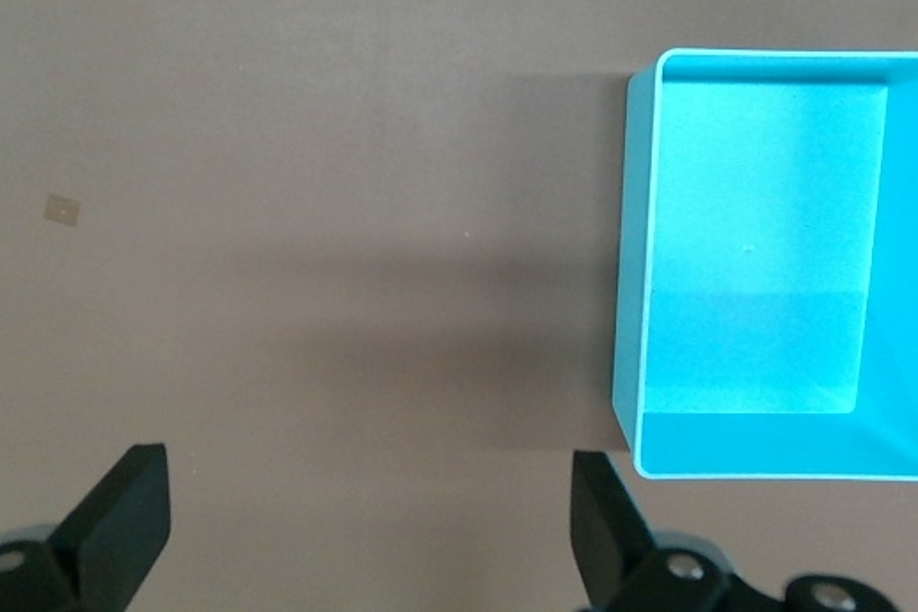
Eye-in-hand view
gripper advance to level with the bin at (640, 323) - 34.6 centimeters
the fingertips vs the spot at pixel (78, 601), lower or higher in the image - higher
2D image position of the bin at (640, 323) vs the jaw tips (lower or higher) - higher
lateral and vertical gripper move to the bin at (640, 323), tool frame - right 17.8 centimeters, down 6.1 centimeters
